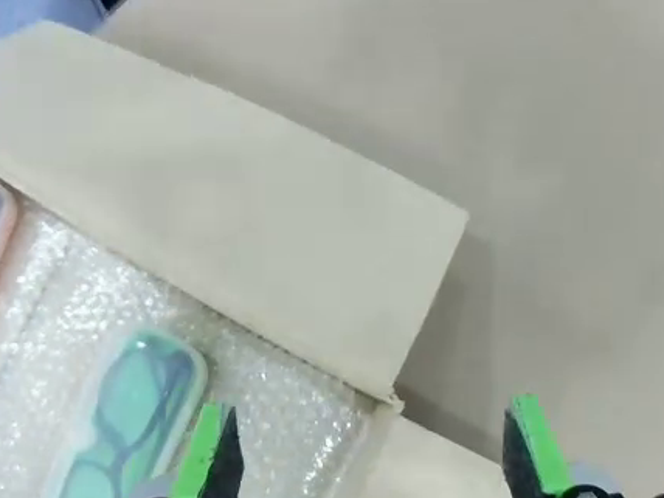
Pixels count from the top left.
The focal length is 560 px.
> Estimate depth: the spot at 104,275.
It's roughly 33.8 cm from the lens.
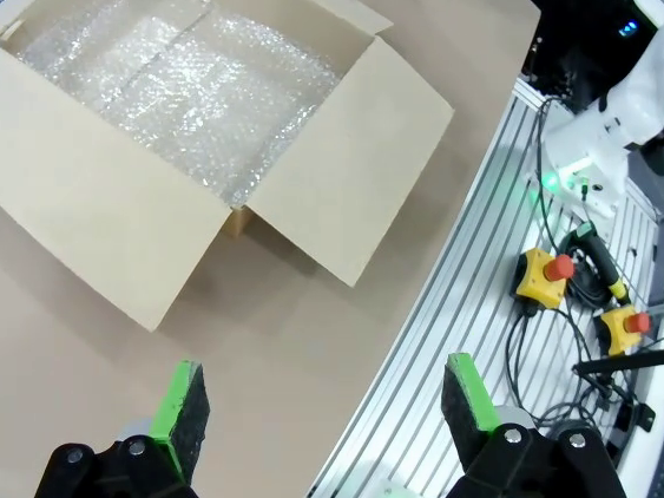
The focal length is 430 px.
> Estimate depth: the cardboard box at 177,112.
It's roughly 45.7 cm from the lens.
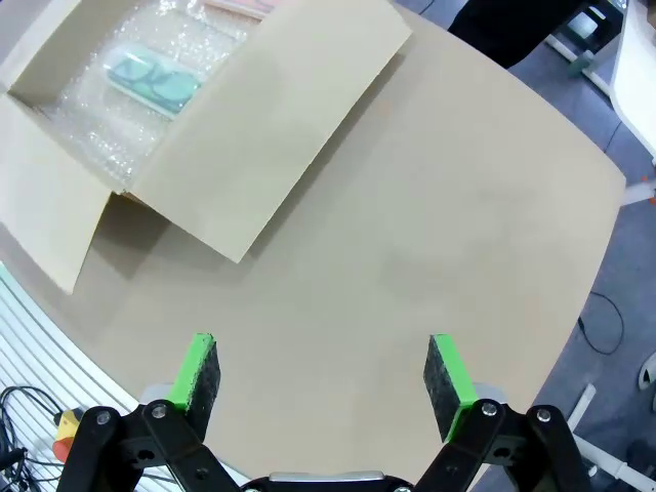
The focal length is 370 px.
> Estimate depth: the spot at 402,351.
It's roughly 38.3 cm from the lens.
